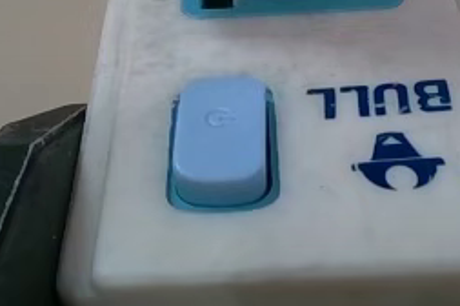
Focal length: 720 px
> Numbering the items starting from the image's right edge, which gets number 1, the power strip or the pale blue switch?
the power strip
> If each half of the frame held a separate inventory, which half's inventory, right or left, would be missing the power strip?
left
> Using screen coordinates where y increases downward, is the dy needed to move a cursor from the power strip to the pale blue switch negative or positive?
negative
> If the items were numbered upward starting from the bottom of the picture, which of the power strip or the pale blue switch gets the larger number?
the pale blue switch
